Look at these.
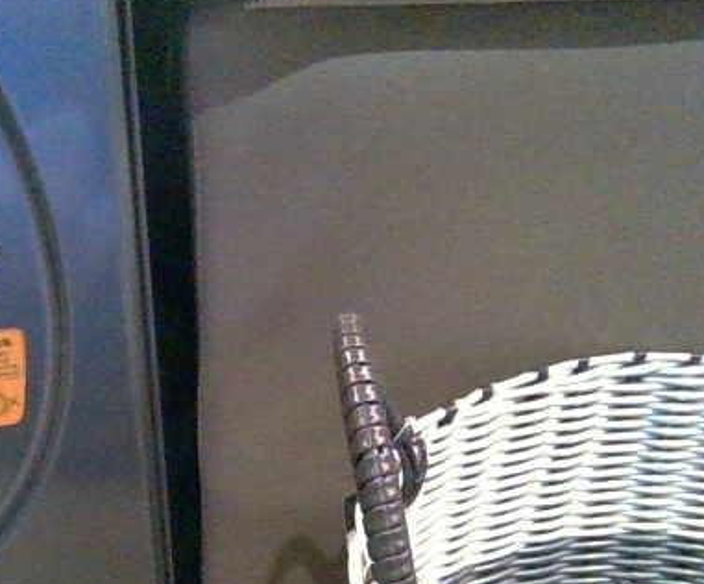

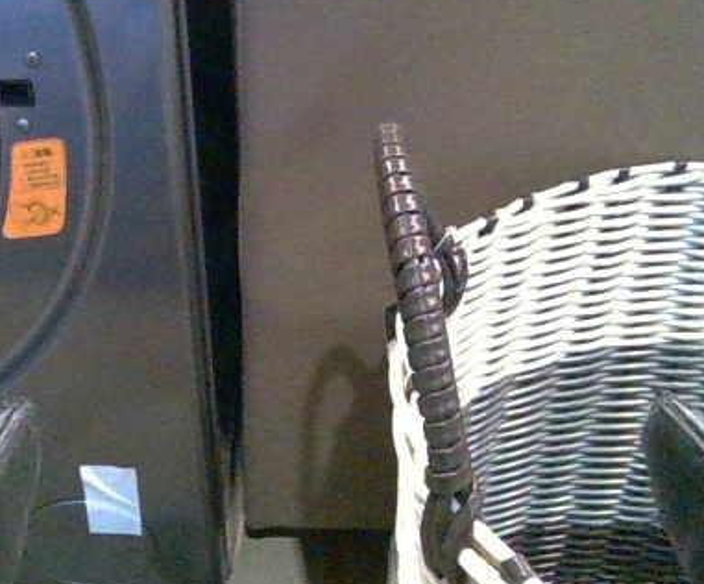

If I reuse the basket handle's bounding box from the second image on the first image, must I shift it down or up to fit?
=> down
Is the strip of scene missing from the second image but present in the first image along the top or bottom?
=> top
